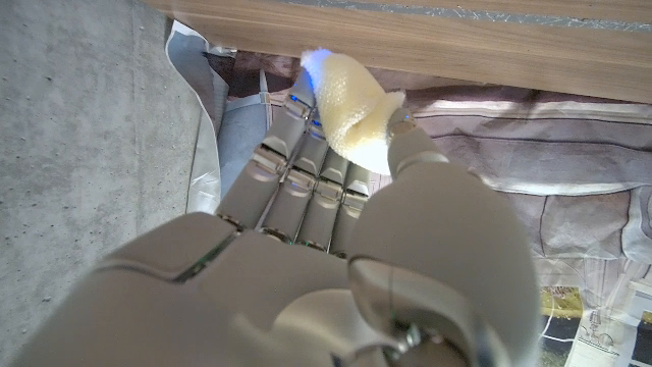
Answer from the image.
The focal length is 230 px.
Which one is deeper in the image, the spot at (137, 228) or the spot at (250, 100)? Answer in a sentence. The spot at (250, 100) is the more distant one.
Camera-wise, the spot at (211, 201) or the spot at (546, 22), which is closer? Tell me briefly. The spot at (546, 22), I think.
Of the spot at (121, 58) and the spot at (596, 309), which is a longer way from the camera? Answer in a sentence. The spot at (596, 309) is the farther one.
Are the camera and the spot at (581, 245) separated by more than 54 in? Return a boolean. false
